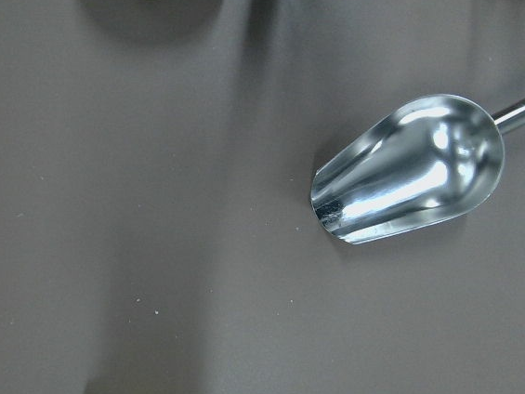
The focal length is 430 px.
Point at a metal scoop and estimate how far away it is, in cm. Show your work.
Position in the image: (409, 168)
Edge pixels: (404, 105), (438, 222)
Apparent size = sqrt((438 - 404)^2 + (222 - 105)^2) = 122 px
Real size ≈ 9.7 cm
Distance from the camera = focal length * real size / apparent size = 430 * 9.7 / 122 = 34.2 cm
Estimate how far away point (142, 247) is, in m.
0.378
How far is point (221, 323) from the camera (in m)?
0.374
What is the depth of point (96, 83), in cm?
38.4
